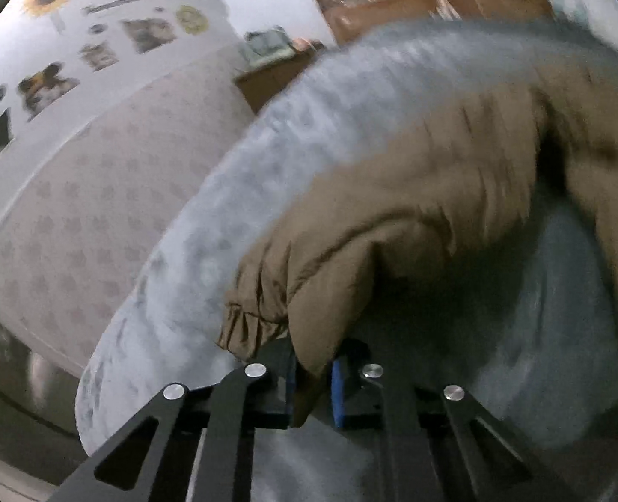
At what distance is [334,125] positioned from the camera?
0.376 metres

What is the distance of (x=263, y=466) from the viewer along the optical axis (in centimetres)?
11.7

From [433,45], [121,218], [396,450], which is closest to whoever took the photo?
[396,450]

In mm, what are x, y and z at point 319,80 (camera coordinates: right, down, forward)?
(27, -508, 674)

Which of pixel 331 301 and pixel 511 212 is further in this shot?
pixel 511 212

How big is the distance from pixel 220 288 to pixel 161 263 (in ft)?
0.516

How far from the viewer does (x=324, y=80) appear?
64.0 cm

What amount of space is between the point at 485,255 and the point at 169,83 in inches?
65.25

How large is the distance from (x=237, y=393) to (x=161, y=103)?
5.095ft

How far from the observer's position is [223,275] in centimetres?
25.0

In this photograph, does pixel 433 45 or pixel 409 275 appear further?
pixel 433 45

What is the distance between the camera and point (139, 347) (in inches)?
9.65

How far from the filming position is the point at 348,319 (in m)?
0.095

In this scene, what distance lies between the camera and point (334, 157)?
0.983ft

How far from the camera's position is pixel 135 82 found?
0.948 meters

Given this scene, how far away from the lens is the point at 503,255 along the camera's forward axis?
140 mm

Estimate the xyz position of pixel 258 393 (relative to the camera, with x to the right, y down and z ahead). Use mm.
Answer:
(-16, 45, 75)

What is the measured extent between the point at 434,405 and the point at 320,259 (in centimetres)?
7.2

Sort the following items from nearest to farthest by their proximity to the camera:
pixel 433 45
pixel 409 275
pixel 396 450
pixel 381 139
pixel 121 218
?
1. pixel 396 450
2. pixel 409 275
3. pixel 381 139
4. pixel 433 45
5. pixel 121 218

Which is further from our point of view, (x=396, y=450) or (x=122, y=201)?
(x=122, y=201)

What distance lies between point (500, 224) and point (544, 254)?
0.053m

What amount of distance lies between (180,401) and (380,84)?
1.904 feet

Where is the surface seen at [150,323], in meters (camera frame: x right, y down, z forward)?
(-0.184, 0.082, 0.261)
